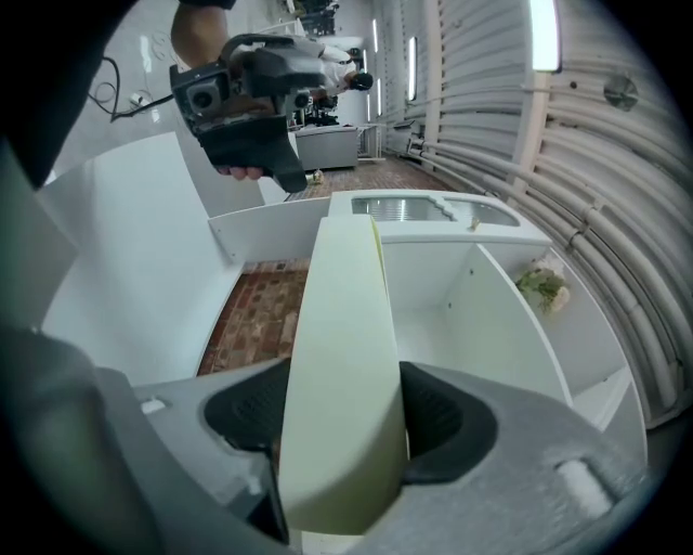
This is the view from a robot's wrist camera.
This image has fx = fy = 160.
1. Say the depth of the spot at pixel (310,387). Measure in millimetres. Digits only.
74
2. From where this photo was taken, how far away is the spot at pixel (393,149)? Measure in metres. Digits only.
3.449
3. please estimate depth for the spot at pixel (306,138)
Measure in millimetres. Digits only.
1880
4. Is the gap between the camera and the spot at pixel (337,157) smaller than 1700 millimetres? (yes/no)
no
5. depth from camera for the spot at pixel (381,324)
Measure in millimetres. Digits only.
97
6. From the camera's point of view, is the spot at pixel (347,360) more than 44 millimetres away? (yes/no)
yes
